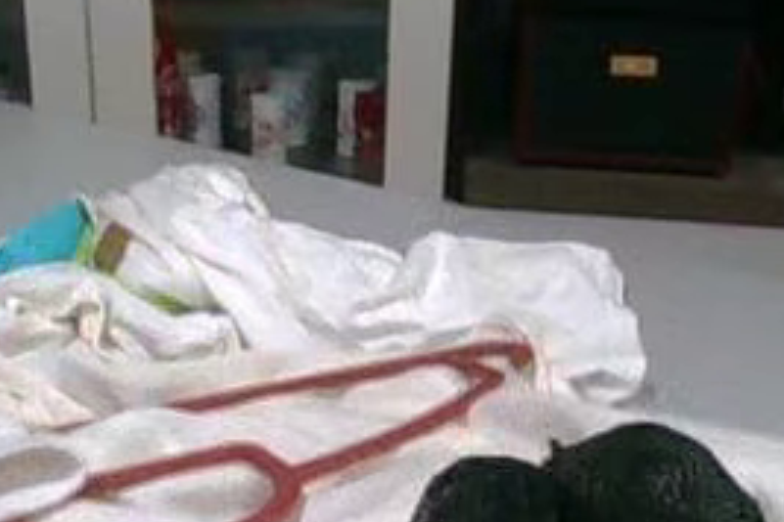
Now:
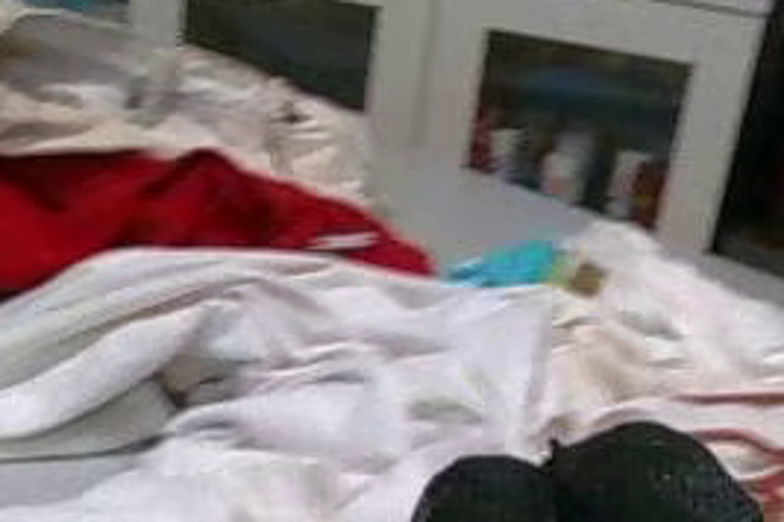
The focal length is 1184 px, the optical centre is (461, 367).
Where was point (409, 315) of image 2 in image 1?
out of view
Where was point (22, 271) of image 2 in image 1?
out of view
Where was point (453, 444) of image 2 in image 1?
out of view
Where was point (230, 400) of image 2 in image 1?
out of view
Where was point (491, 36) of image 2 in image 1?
out of view
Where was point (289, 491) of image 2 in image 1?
out of view
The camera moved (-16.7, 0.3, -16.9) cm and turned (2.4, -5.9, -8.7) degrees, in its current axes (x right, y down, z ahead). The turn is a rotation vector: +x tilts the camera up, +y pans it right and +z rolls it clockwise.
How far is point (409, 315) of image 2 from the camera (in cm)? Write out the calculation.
Match in image 1: out of view, so can't triangulate
Depth ~ 50.7 cm
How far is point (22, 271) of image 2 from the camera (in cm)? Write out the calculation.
Match in image 1: out of view, so can't triangulate
Depth ~ 61.6 cm
